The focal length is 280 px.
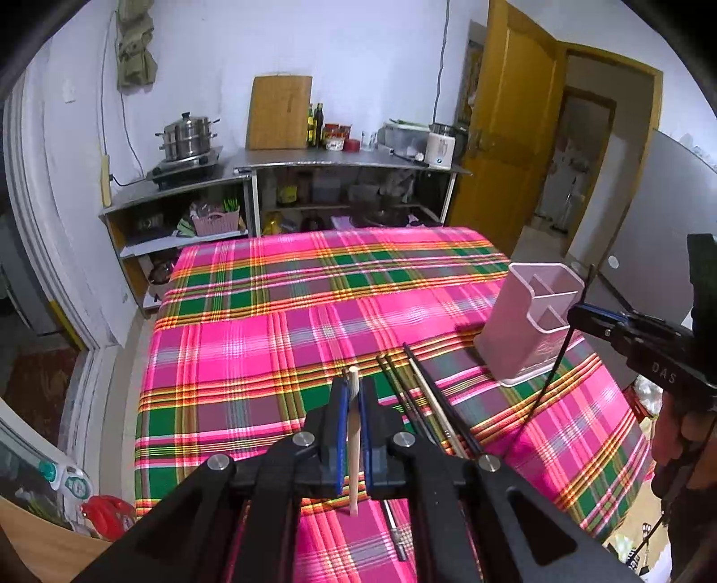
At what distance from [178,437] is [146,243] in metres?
1.225

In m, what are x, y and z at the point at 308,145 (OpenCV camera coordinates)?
(-0.257, -0.929, 1.310)

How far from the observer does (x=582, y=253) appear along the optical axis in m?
2.217

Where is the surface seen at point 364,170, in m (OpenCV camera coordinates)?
(0.051, -0.838, 1.456)

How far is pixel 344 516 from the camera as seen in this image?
21.3 centimetres

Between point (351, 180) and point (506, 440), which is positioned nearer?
point (506, 440)

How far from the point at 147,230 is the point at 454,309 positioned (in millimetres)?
1366

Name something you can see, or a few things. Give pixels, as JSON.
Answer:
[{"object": "pale wooden chopstick", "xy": [353, 444]}]

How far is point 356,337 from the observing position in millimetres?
377

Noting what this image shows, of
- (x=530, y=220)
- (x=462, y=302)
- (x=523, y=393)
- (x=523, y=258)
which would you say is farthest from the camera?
(x=530, y=220)

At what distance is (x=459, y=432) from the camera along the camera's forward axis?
28.8 centimetres

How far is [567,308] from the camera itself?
0.343m

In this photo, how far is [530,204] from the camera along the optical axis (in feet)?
5.636

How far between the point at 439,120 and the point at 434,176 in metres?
0.437

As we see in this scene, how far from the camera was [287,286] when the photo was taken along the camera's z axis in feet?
1.456

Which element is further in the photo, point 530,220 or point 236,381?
point 530,220

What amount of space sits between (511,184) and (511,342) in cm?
175.9

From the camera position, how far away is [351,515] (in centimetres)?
21.4
